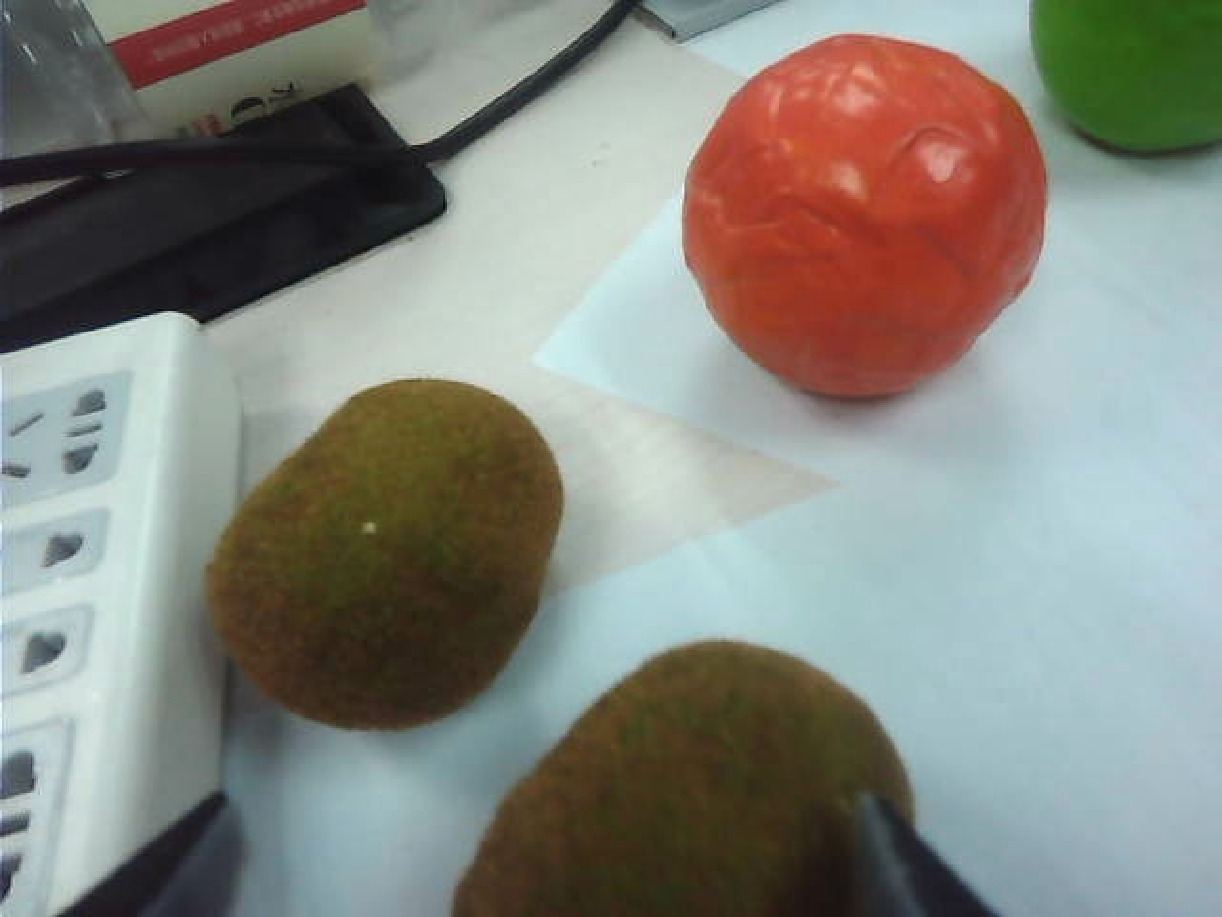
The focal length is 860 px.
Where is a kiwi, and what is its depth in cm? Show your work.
Position in the image: (375, 574)
Opposite edges: (265, 692), (531, 425)
Span in pixels = √((531 − 265)² + (692 − 425)²) = 377 px
Physical span ≈ 6.7 cm
Depth = focal length × physical span / span in pixels = 860 × 6.7 / 377 = 15.3 cm
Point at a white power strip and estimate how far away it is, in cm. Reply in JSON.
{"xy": [121, 415], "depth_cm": 19.4}
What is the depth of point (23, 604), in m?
0.165
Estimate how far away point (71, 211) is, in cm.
29.6
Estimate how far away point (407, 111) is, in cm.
32.6
